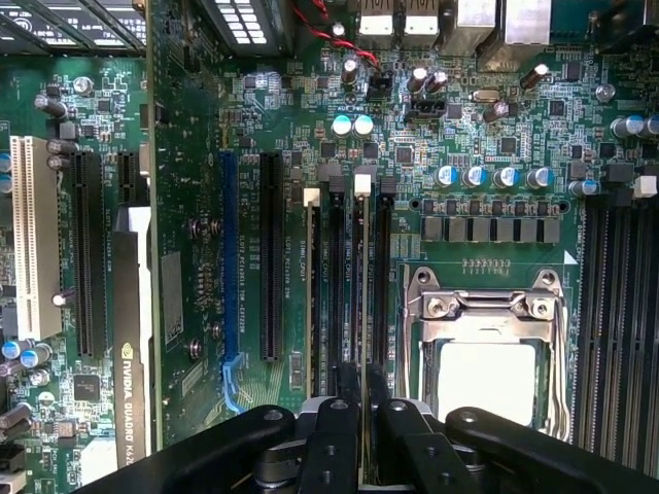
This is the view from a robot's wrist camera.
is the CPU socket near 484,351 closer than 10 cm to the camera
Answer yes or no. No.
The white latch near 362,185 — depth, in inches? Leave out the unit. 6.3
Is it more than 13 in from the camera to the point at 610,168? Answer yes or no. No.
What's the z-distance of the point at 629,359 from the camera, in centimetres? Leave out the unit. 18.3
